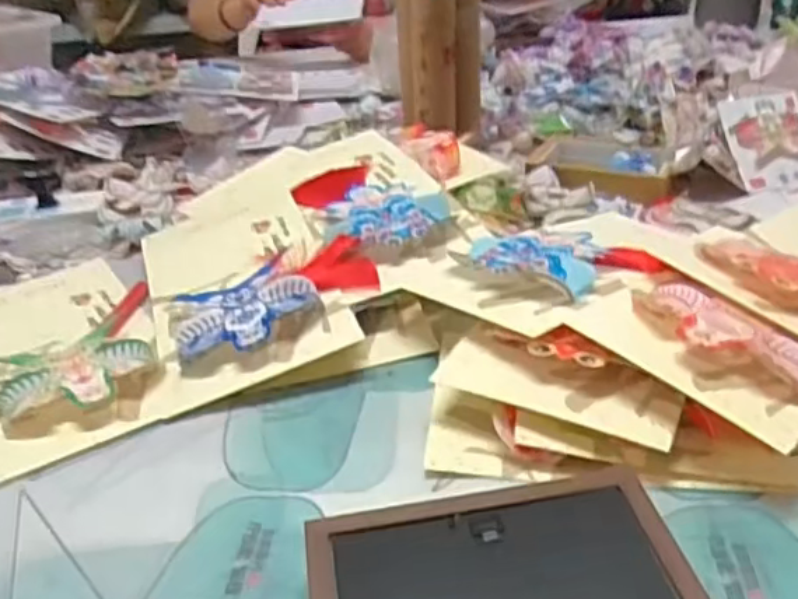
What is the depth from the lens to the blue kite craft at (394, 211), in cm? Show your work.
Edge pixels: (324, 208), (449, 218)
Physical span parallel to the image plane ≈ 12.8 cm
Span in pixels = sqrt((449 - 324)^2 + (218 - 208)^2) = 125 px
Focal length ≈ 790 px
Depth = focal length * physical span / span in pixels = 790 * 12.8 / 125 = 80.9 cm
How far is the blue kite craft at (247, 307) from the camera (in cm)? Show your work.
Edge pixels: (175, 343), (314, 285)
Physical span parallel to the image plane ≈ 13.6 cm
Span in pixels = sqrt((314 - 175)^2 + (343 - 285)^2) = 151 px
Depth = focal length * physical span / span in pixels = 790 * 13.6 / 151 = 71.2 cm
